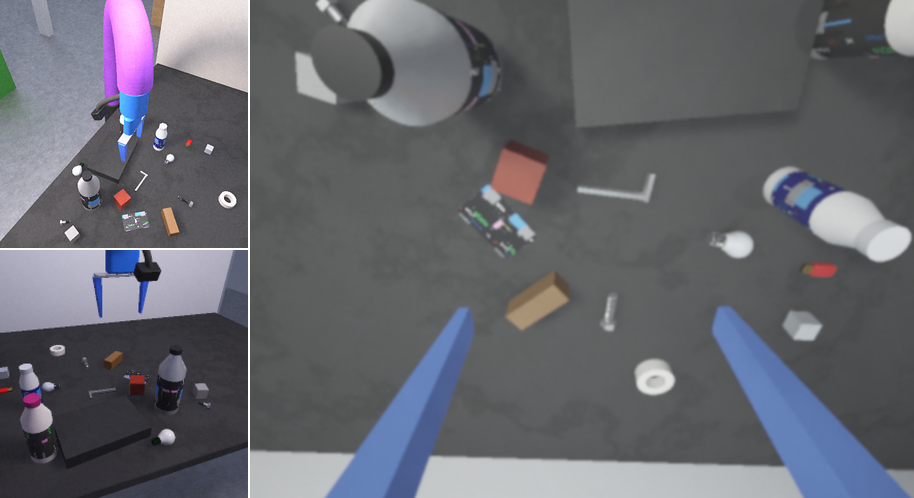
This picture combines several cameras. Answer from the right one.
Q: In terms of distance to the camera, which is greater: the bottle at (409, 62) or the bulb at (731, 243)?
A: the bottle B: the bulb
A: B: the bulb
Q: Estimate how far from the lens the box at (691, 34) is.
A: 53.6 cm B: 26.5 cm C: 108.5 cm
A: B: 26.5 cm
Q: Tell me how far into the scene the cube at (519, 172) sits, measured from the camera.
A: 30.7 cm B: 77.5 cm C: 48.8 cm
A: A: 30.7 cm
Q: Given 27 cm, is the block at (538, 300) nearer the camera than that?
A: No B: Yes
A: A: No
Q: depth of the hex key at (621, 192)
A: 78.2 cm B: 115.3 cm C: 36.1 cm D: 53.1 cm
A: C: 36.1 cm
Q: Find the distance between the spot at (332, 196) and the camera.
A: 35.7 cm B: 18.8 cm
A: A: 35.7 cm
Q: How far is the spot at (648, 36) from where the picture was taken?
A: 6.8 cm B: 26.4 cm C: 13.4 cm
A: B: 26.4 cm
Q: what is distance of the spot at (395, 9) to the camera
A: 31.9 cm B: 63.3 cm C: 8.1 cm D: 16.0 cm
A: D: 16.0 cm
